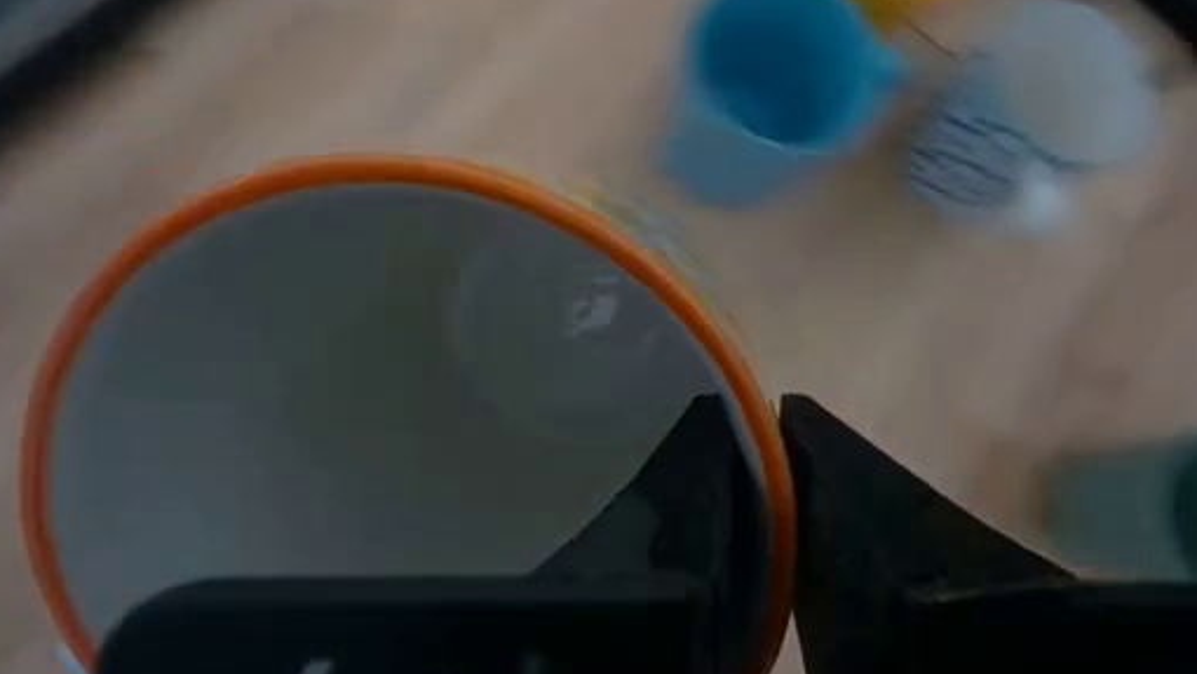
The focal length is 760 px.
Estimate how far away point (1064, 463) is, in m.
0.46
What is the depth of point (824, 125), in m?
0.35
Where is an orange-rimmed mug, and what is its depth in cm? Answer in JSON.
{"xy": [327, 388], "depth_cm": 10.8}
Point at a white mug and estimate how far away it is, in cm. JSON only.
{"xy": [1043, 116], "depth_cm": 32.9}
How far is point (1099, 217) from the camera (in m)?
0.51
